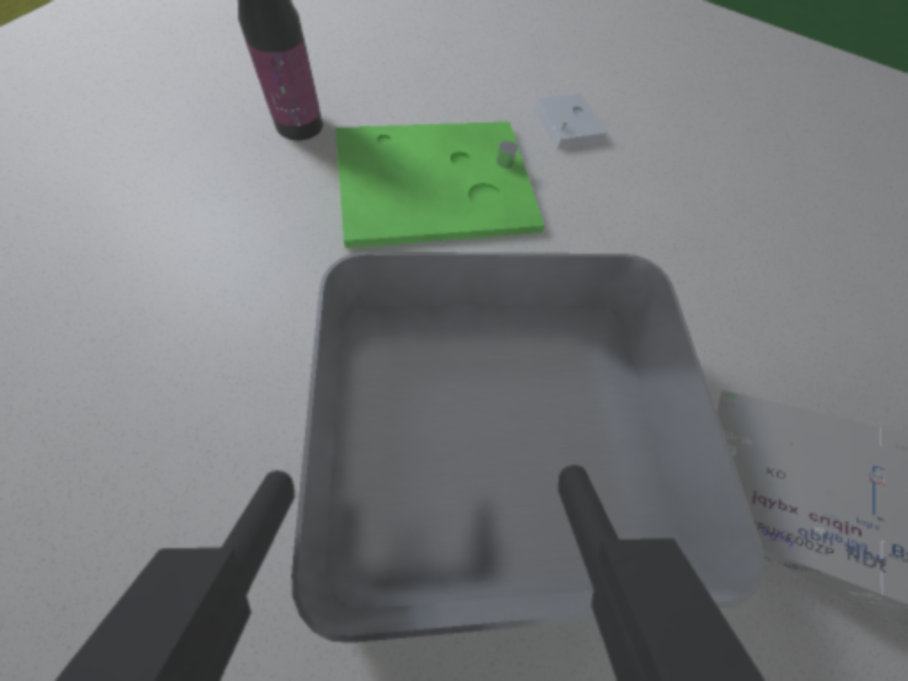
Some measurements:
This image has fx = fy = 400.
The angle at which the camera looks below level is 64°.
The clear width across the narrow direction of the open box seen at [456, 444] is 19 centimetres.
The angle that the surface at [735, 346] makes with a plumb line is 90°.
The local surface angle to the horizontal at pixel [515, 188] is 0°.
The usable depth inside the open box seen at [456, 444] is 6 centimetres.
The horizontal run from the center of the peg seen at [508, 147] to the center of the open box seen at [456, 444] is 25 centimetres.
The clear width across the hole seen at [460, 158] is 2 centimetres.
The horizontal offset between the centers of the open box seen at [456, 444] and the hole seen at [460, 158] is 25 centimetres.
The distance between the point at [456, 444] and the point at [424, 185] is 22 centimetres.
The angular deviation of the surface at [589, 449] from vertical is 90°.
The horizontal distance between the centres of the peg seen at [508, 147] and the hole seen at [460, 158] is 4 centimetres.
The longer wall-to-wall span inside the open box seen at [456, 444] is 21 centimetres.
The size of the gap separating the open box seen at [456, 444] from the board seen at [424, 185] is 6 centimetres.
